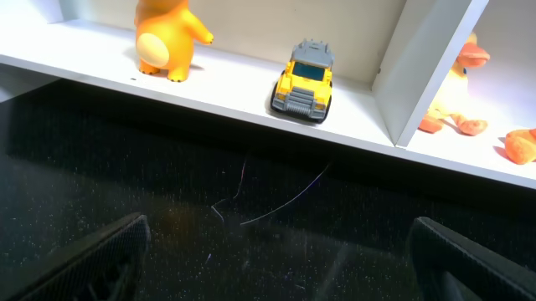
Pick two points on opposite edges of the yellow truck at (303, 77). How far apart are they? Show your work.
Physical span ≈ 5.2 cm
Endpoints: (283, 72), (331, 85)
Apparent span = √((331 − 283)² + (85 − 72)²) = 50 px
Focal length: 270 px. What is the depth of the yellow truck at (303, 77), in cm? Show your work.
Distance from the camera = focal length × physical span ÷ apparent span = 270 × 5.2 ÷ 50 = 28.1 cm
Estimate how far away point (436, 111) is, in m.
0.337
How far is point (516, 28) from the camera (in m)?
0.337
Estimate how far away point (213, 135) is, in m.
0.417
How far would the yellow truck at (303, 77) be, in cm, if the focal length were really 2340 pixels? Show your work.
Distance from the camera = focal length × physical span ÷ apparent span = 2340 × 5.2 ÷ 50 = 243.4 cm
